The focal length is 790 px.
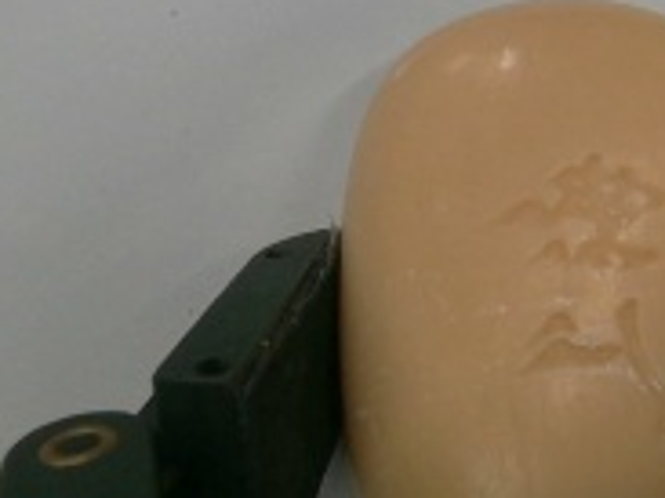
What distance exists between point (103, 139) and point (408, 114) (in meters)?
0.057

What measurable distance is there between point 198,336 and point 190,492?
0.045 ft

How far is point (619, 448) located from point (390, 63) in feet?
0.249

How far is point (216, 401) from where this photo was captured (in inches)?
2.69

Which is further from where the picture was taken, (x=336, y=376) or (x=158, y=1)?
(x=158, y=1)

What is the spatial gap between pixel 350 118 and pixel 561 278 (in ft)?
0.184

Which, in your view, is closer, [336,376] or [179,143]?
[336,376]

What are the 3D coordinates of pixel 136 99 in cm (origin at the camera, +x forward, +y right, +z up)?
(13.0, -2.9, 2.3)

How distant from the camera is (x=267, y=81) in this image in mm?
127

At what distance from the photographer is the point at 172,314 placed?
11.5 cm

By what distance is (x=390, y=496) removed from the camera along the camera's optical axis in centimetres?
7.5

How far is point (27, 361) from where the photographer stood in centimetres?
11.6

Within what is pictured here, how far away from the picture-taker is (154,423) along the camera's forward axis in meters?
0.072

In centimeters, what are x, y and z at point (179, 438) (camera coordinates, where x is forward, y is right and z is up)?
(7.0, -1.2, -1.6)

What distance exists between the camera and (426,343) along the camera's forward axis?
0.253ft

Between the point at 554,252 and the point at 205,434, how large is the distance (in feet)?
0.118

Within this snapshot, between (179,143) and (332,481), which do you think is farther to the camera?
(179,143)

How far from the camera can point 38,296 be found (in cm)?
12.0

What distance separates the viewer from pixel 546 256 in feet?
0.249

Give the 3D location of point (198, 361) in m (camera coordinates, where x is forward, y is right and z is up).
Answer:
(0.072, -0.011, -0.010)
